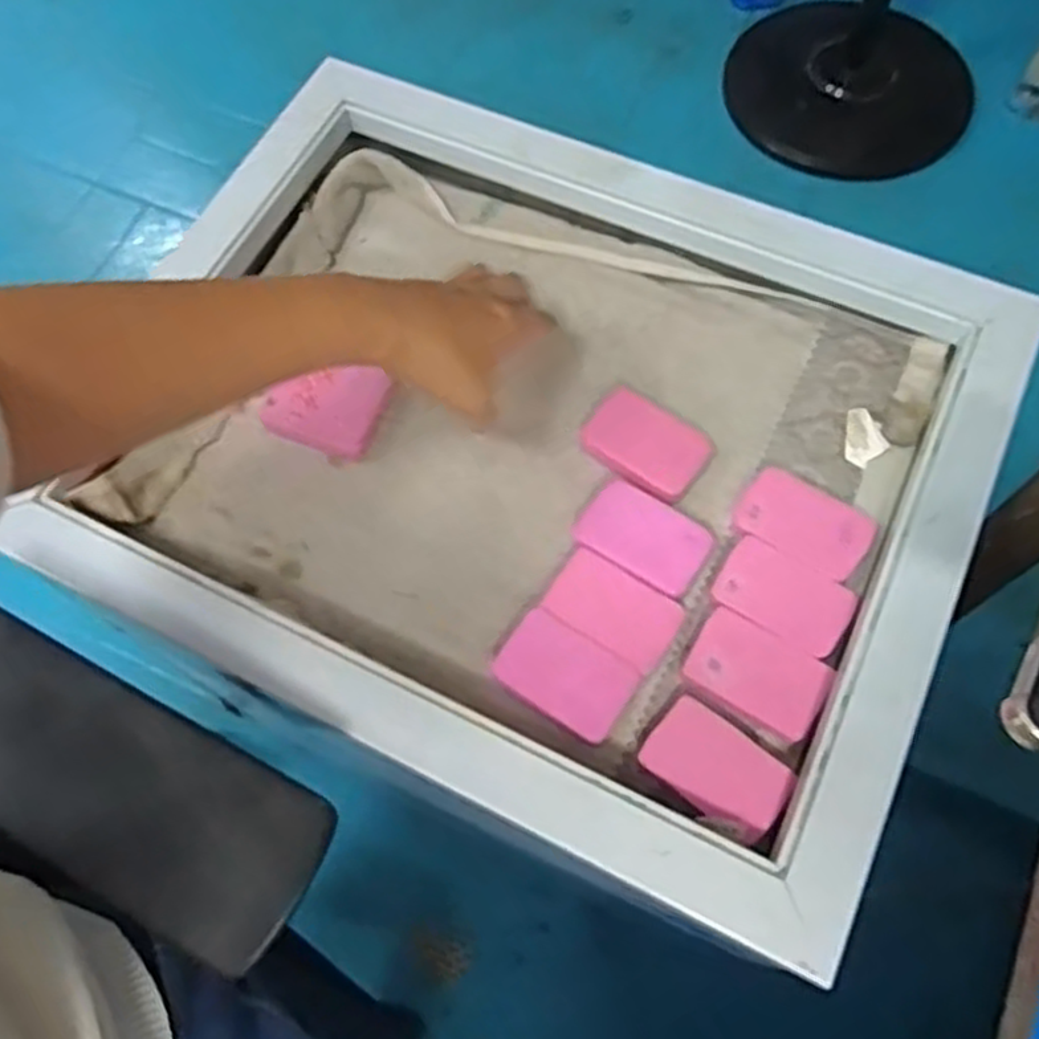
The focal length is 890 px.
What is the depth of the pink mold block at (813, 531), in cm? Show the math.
Edge pixels: (743, 491), (866, 556)
True span ≈ 7.9 cm
Span in the image = √((866 - 743)² + (556 - 491)²) = 139 px
Distance = focal length · true span / span in the image = 890 · 7.9 / 139 = 50.6 cm
